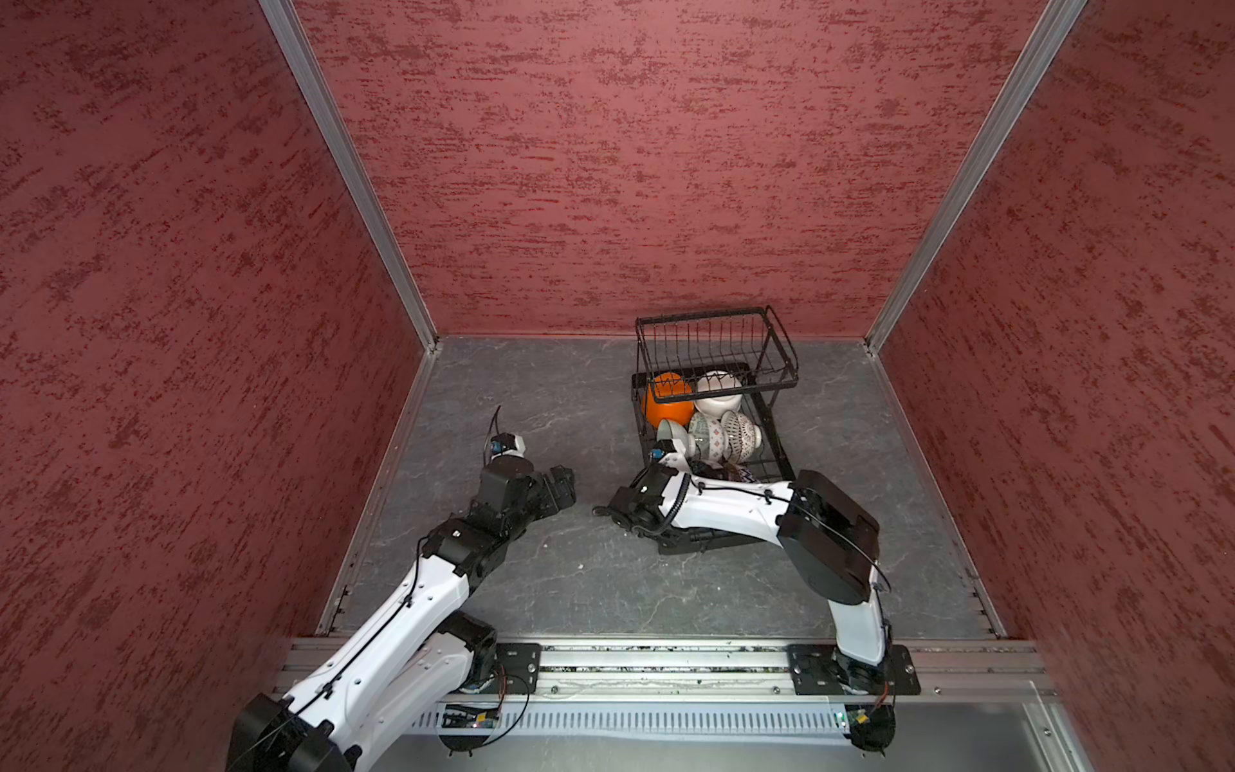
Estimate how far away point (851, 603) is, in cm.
52.1
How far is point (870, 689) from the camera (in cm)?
65.3
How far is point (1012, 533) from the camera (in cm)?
82.4
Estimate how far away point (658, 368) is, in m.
1.13
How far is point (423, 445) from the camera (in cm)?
103.3
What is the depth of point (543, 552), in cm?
87.7
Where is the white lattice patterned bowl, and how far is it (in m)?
(741, 437), 0.920 m
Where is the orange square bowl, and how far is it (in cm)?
(682, 413), 100.6 cm
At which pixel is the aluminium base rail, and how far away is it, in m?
(569, 668), 0.764 m
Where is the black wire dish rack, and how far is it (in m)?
(682, 359), 0.929 m
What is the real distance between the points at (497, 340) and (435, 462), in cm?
37.5
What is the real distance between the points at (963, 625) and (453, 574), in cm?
84.7
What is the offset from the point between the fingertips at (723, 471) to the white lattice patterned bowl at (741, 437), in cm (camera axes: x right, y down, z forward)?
4.7, -5.5, 6.5
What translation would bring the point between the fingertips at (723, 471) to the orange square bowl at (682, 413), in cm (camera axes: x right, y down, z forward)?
-5.9, -9.6, 15.0
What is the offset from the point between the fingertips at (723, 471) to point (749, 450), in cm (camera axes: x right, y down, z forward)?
6.4, -2.9, 7.1
